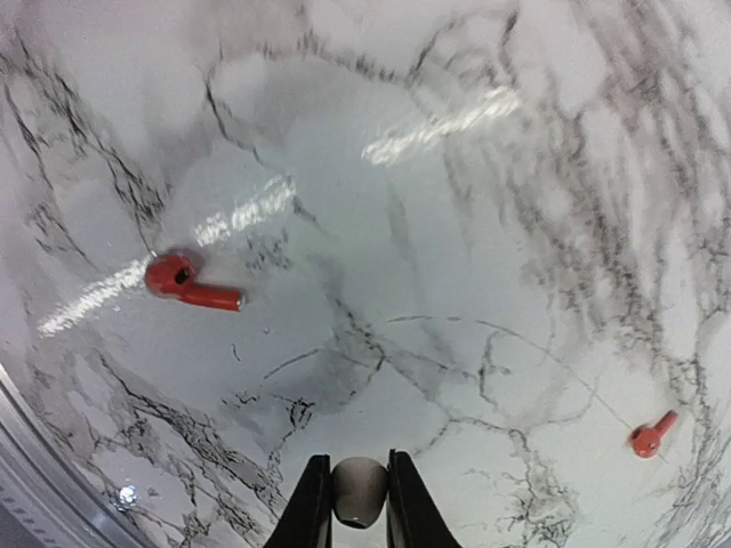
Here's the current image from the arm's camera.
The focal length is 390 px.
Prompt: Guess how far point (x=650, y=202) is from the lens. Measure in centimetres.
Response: roughly 12.1 centimetres

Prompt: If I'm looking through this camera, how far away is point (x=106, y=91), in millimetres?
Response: roughly 100 millimetres

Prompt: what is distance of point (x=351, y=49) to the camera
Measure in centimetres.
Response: roughly 10.2 centimetres

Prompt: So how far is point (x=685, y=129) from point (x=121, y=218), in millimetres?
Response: roughly 213 millimetres

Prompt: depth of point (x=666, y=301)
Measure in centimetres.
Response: roughly 13.5 centimetres

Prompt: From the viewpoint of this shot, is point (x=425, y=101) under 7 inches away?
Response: yes

